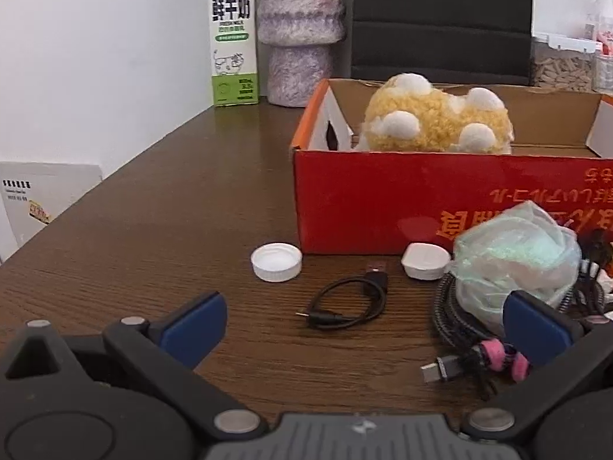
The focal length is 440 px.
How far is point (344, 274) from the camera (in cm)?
25.7
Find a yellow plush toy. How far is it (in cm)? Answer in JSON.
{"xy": [436, 118], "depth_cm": 27.8}
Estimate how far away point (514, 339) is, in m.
0.122
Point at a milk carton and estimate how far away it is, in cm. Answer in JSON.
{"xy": [233, 36], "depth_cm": 60.7}
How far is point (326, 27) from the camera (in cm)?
58.2
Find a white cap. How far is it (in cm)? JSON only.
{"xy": [276, 262], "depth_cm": 25.2}
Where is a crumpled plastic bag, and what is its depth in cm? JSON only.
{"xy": [515, 263], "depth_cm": 18.1}
